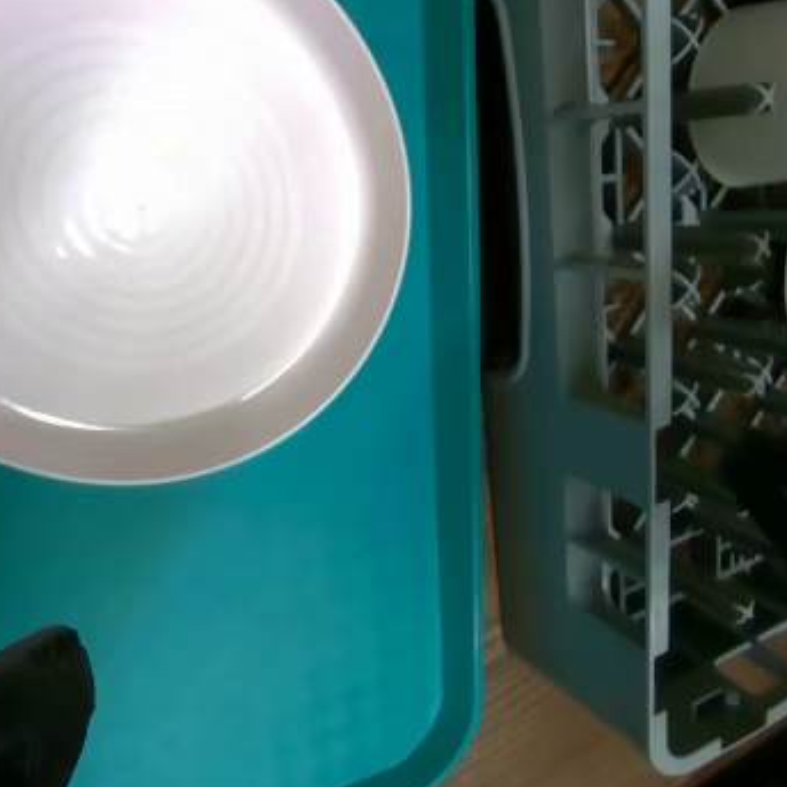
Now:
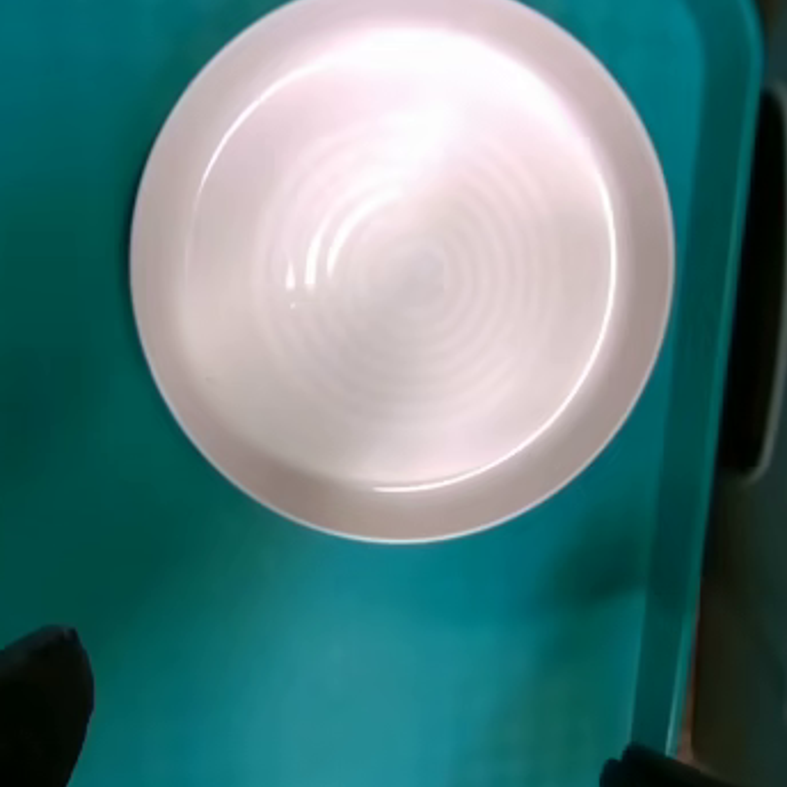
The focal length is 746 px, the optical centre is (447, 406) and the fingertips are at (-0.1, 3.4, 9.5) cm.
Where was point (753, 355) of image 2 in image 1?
[504, 254]
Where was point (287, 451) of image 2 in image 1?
[38, 411]
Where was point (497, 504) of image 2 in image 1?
[267, 428]
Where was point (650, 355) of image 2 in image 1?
[400, 258]
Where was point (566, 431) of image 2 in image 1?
[328, 346]
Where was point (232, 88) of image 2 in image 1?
out of view
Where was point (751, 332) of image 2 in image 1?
[500, 232]
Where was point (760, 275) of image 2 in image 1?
[499, 174]
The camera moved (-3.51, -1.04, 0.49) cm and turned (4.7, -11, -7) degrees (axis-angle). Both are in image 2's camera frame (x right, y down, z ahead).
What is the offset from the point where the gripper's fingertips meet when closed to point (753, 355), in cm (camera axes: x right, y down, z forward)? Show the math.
Same point in image 1: (504, 254)
Lens distortion: small
Without the rotation = (504, 254) rotated by (-4.7, 11, 7) degrees = (665, 330)
Parallax in x = 665 - 753 = -88 px
Pixels from centre = 665 - 447 = 218 px
Depth = (focal length * move right - pixels from centre * move ahead) / parallax = (746 * (-3.51) - 218 * 0.49) / (-88) = (-2618.46 - 106.82) / (-88) = -2725.28 / (-88) = 31.0 cm
Right of the camera = (x - centre x) * depth / focal length = (753 - 447) * 31.0 / 746 = 12.7 cm
Down from the camera = (y - centre y) * depth / focal length = (355 - 406) * 31.0 / 746 = -2.1 cm
From the fingertips = (right, down, depth) - fingertips = (12.7, -2.1, 31.0) - (-0.1, 3.4, 9.5) = (12.8, -5.5, 21.5) cm
Between the fingers? no
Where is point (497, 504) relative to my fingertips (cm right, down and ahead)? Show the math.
Same point in image 1: (267, 428)
Lens distortion: small
Without the rotation = (267, 428) rotated by (-4.7, 11, 7) degrees = (408, 475)
Parallax in x = 408 - 497 = -89 px
Pixels from centre = 408 - 447 = -39 px
Depth = (focal length * move right - pixels from centre * move ahead) / parallax = (746 * (-3.51) - (-39) * 0.49) / (-89) = (-2618.46 - (-19.11)) / (-89) = -2599.35 / (-89) = 29.2 cm
Right of the camera = (x - centre x) * depth / focal length = (497 - 447) * 29.2 / 746 = 2.0 cm
Down from the camera = (y - centre y) * depth / focal length = (504 - 406) * 29.2 / 746 = 3.8 cm
From the fingertips = (right, down, depth) - fingertips = (2.0, 3.8, 29.2) - (-0.1, 3.4, 9.5) = (2.1, 0.4, 19.7) cm
Between the fingers? no
